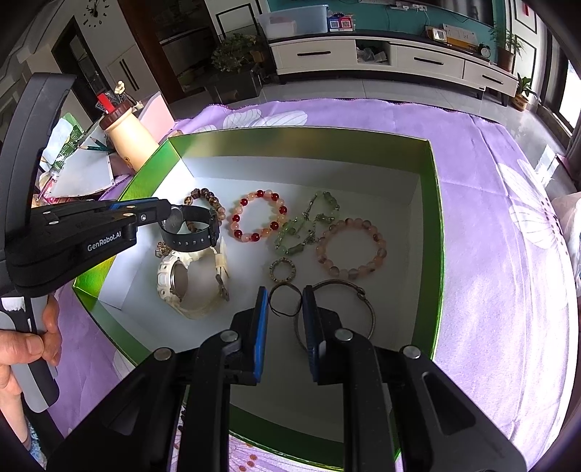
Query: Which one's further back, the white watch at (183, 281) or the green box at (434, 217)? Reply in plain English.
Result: From the camera's viewpoint, the farther of the white watch at (183, 281) and the green box at (434, 217) is the white watch.
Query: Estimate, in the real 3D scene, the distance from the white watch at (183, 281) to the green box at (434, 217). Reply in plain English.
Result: The 3D distance between the white watch at (183, 281) and the green box at (434, 217) comes to 200 millimeters.
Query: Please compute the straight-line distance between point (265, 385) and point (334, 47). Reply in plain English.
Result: The vector from point (265, 385) to point (334, 47) has a length of 1732 millimeters.
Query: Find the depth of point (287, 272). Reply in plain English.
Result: In camera coordinates, point (287, 272) has a depth of 182 millimeters.
